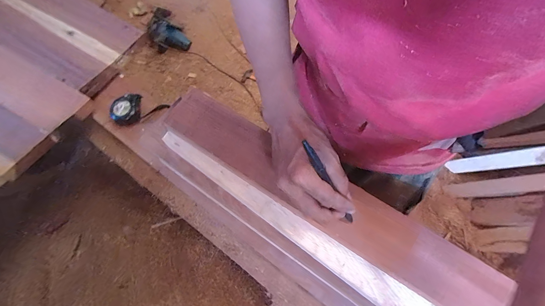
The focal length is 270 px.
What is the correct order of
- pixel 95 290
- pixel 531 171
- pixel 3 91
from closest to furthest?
pixel 3 91, pixel 95 290, pixel 531 171

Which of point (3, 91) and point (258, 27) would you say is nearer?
point (258, 27)

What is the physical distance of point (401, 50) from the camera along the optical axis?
0.21 m

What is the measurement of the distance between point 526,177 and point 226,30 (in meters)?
1.76

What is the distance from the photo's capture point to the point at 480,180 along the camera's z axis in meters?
1.17

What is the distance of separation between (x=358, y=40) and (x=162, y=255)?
790 mm

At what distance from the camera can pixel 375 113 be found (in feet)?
0.97

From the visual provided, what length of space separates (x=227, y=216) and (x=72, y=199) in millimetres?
781

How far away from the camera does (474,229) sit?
1.17 meters

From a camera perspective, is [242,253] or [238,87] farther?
[238,87]

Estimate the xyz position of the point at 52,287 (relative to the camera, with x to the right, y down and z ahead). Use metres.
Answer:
(-0.665, 0.408, 0.804)

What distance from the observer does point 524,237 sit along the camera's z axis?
1.04m

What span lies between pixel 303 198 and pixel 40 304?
36.60 inches

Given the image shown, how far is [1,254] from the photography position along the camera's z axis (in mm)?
811

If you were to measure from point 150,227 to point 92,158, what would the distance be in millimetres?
428

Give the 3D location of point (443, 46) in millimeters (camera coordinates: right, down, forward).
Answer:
(119, -74, 185)

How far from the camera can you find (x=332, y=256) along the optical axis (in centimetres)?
36.7

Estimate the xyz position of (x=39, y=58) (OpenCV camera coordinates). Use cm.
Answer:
(-60.6, -24.5, 69.0)

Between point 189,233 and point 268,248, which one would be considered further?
point 189,233

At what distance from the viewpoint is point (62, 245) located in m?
0.93

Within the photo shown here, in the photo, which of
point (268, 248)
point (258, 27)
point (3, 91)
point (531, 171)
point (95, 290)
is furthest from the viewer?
point (531, 171)

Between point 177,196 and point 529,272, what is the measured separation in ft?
1.93

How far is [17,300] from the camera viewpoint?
30.84 inches
